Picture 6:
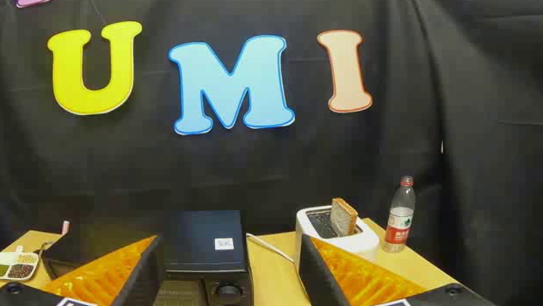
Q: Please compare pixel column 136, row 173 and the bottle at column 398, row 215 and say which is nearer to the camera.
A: The bottle at column 398, row 215 is closest.
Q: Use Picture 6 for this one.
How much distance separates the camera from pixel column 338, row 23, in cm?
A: Maybe 90.6 centimeters.
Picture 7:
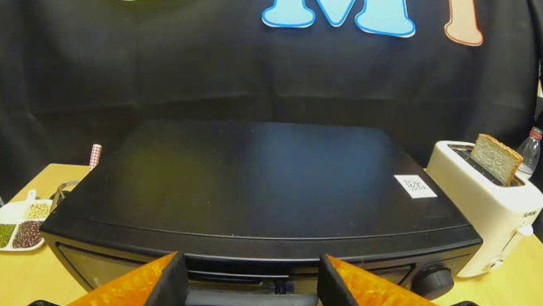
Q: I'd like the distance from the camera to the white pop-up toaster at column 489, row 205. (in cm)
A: It's 27.1 centimeters away.
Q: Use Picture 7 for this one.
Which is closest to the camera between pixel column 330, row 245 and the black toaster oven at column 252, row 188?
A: Pixel column 330, row 245 is nearer the lens.
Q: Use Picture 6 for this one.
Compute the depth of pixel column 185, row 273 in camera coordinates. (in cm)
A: The camera is 35.3 centimeters from pixel column 185, row 273.
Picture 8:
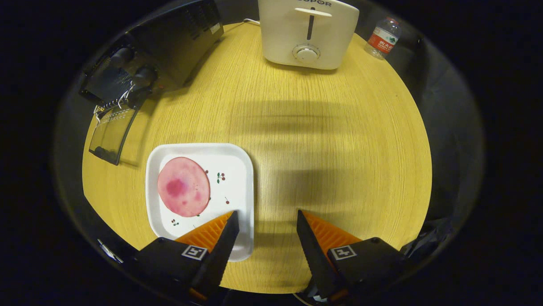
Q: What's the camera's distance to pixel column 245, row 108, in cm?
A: Looks like 18.3 centimeters.
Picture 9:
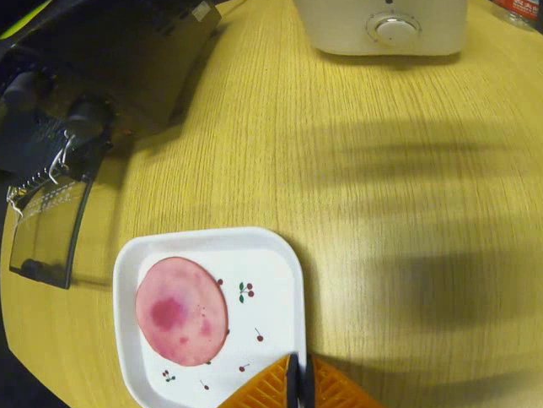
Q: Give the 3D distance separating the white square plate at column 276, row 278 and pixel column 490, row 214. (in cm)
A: About 13.6 centimeters apart.
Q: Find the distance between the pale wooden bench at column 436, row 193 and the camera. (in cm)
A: About 14.1 centimeters.
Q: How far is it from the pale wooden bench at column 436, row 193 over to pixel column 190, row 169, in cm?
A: Roughly 17.8 centimeters in a straight line.
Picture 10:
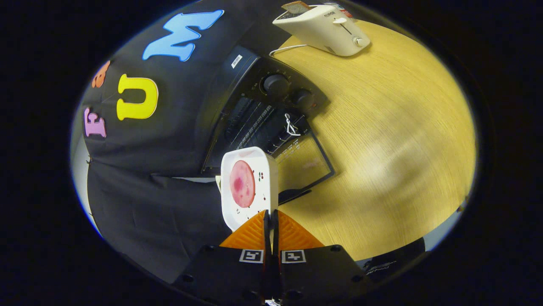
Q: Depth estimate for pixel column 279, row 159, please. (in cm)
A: Approximately 37.5 centimeters.
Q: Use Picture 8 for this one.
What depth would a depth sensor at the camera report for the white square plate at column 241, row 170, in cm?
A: 16.1 centimeters or so.
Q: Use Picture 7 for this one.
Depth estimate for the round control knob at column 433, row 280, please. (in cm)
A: Roughly 16.5 centimeters.
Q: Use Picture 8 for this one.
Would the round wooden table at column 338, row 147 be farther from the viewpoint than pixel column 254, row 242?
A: yes
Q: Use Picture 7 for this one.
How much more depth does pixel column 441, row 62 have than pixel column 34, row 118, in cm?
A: Around 10.7 centimeters deeper.
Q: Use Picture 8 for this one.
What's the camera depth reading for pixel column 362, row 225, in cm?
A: That's 13.7 centimeters.
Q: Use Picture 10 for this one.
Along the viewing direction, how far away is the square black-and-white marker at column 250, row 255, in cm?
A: It's roughly 6.1 centimeters from the lens.
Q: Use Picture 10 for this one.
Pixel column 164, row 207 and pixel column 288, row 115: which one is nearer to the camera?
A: Pixel column 288, row 115 is closer.
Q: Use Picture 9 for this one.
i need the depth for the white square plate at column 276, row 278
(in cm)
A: The depth is 15.4 centimeters.
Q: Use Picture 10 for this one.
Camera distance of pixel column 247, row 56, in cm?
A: Roughly 15.3 centimeters from the viewpoint.
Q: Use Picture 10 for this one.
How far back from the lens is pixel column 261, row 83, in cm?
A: Roughly 17.5 centimeters from the viewpoint.
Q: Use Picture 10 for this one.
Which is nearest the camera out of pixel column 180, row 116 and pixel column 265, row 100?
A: Pixel column 265, row 100.
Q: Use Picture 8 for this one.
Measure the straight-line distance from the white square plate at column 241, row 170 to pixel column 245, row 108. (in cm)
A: Estimated: 9.2 centimeters.
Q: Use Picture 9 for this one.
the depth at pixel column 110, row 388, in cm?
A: Maybe 17.9 centimeters.
